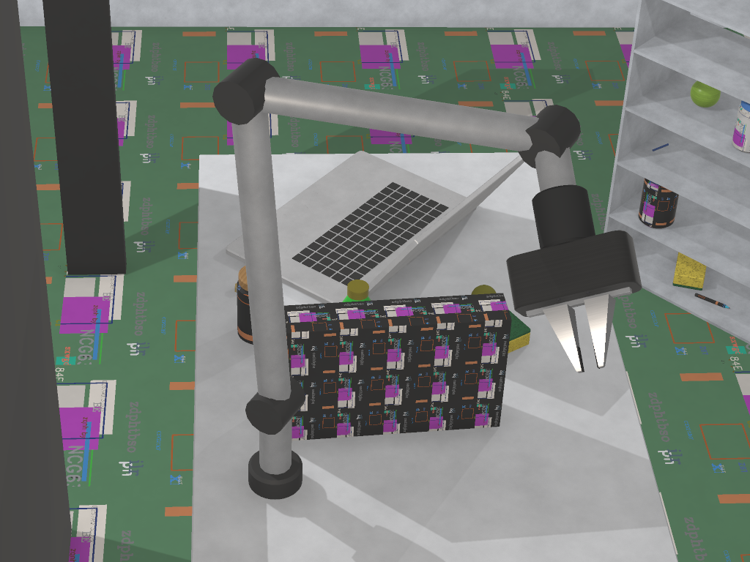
Give me the depth of the laptop at pixel (x=365, y=225). 271 cm.
Assess if the point at (x=390, y=288) is at a larger distance from the camera than the point at (x=266, y=365). Yes.
Can you tell how far the point at (x=172, y=116) is from the camera? 460 cm.
The laptop at pixel (x=365, y=225) from the box at pixel (x=398, y=364), distance? 48 cm.
What is the distance between the camera and the point at (x=296, y=221)? 271 cm.
